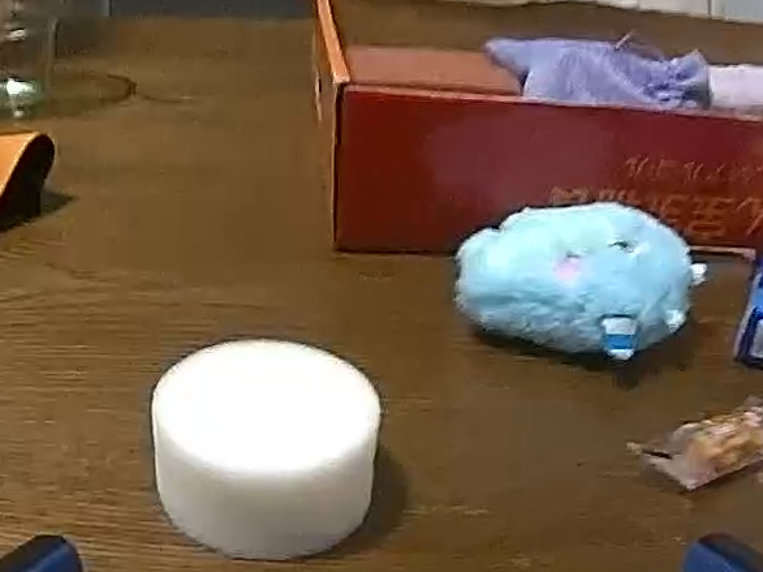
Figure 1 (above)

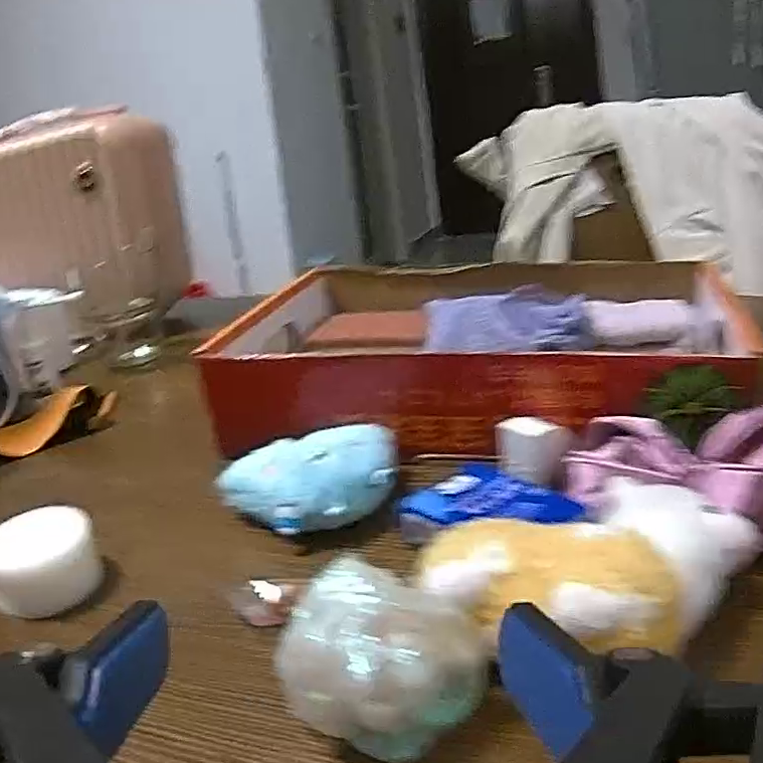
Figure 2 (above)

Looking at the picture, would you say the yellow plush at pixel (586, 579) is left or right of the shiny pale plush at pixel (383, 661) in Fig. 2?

right

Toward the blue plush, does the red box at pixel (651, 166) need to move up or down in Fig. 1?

down

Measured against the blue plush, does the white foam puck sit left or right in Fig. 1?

left

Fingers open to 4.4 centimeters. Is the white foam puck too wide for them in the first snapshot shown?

yes

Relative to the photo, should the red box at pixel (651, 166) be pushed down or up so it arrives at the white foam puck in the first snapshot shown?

down

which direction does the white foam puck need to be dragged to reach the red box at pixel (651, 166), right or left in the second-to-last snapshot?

right

